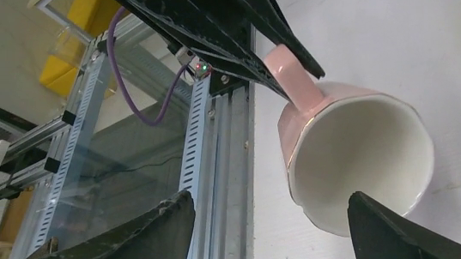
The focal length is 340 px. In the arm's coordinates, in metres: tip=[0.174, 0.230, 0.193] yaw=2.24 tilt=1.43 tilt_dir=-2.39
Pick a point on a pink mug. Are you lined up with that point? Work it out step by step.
Pink mug: at (352, 139)
Spot straight below the gripper: (319, 230)
Error right in the picture ≈ 0.027 m
Error up in the picture ≈ 0.052 m
Picture right, in the arm's axes = (cos(yaw), sin(yaw)) = (cos(2.24), sin(2.24)) = (-0.620, 0.784)
Picture up, in the arm's axes = (-sin(yaw), cos(yaw)) = (-0.784, -0.620)
Move = error right × picture right + error up × picture up = 0.027 × (-0.620, 0.784) + 0.052 × (-0.784, -0.620) = (-0.058, -0.011) m
New position = tip + move = (0.174, 0.230) + (-0.058, -0.011) = (0.116, 0.219) m
Distance to move = √((-0.058)² + (-0.011)²) = 0.059 m
Lined up (within 0.02 m)? 0.059 ≥ 0.02, so no
